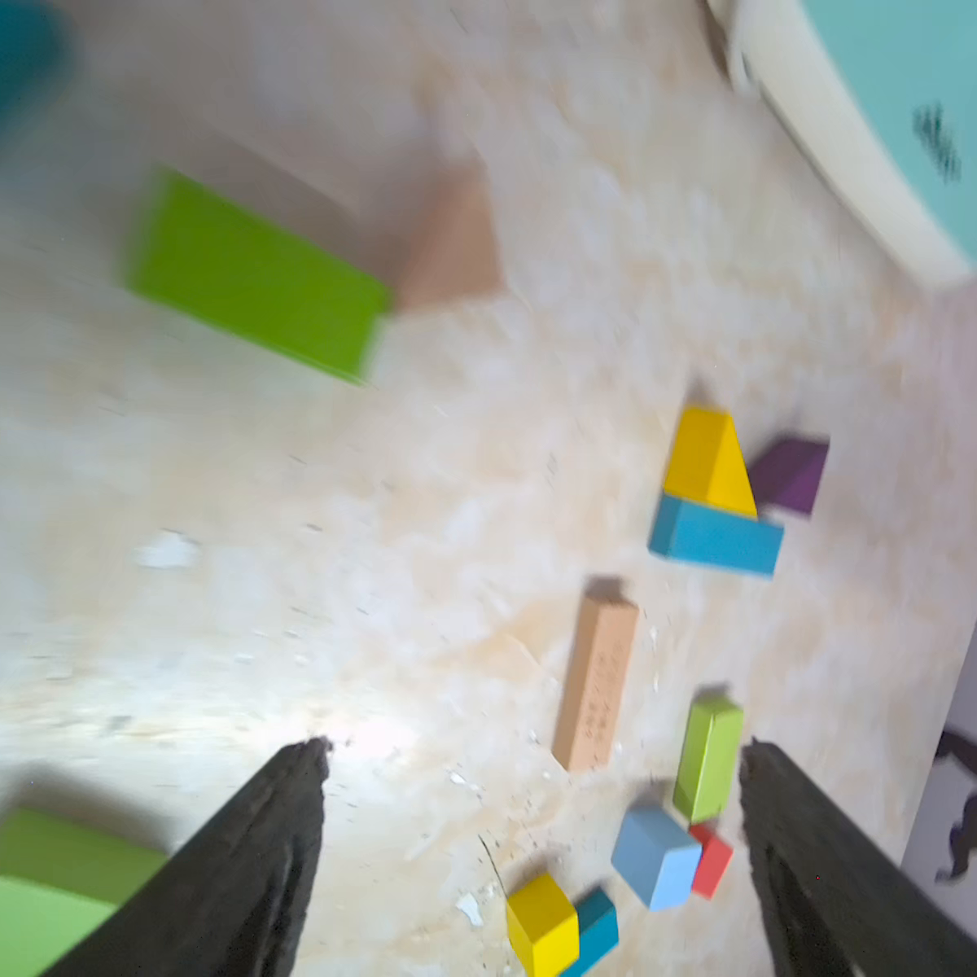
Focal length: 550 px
Ignore everything else; how wide is the green block at pixel (219, 262) (inches)? 1
Depth-wise, the green block at pixel (219, 262) or the yellow block at pixel (707, 476): which comes first? green block
